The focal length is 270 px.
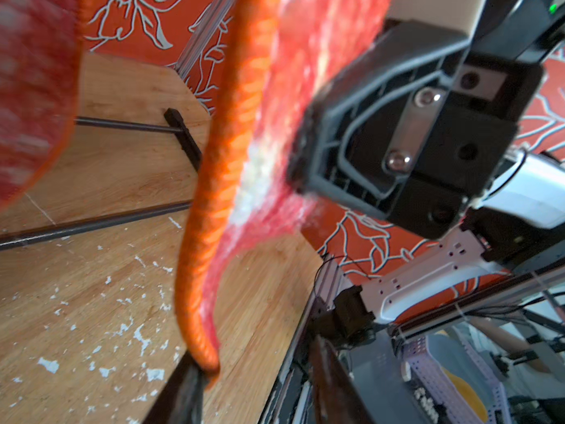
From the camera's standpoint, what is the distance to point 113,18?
0.553 m

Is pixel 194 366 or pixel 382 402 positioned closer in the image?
pixel 194 366

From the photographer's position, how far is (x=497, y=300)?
0.709 meters

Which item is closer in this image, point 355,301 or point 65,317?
point 65,317

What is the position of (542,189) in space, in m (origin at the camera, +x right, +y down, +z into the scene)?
(0.243, -0.020, 0.293)

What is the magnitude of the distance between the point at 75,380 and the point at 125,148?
0.353 metres

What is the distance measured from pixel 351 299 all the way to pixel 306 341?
118 mm

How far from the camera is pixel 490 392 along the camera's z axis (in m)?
0.907

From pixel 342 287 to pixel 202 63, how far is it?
2.529 feet

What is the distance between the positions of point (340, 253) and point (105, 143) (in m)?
0.677

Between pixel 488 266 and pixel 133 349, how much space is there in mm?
456

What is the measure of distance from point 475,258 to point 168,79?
2.562ft

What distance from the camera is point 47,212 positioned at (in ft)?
1.019

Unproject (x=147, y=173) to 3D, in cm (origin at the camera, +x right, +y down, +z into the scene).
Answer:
(-25.1, -6.7, 47.8)

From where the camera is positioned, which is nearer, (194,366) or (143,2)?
(194,366)

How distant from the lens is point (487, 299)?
0.719 metres

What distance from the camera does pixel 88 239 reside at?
33.4 centimetres

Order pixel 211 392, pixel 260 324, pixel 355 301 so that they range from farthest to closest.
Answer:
pixel 355 301, pixel 260 324, pixel 211 392

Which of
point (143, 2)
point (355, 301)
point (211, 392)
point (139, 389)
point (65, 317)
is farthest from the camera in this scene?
point (143, 2)

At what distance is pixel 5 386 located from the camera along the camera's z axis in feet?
0.705

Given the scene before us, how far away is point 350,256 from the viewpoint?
0.854 metres

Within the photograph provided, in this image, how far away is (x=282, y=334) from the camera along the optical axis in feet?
1.703

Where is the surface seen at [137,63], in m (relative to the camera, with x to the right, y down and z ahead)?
(-0.378, -0.362, 0.656)
